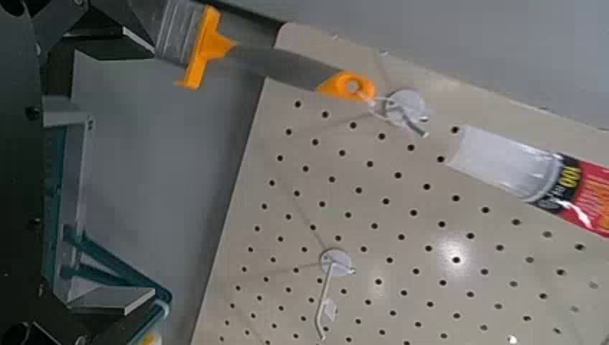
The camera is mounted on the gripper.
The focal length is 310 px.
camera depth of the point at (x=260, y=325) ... 38.4 cm.
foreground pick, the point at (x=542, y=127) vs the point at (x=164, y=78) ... The point at (x=542, y=127).
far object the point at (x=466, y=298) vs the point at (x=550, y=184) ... The point at (x=466, y=298).
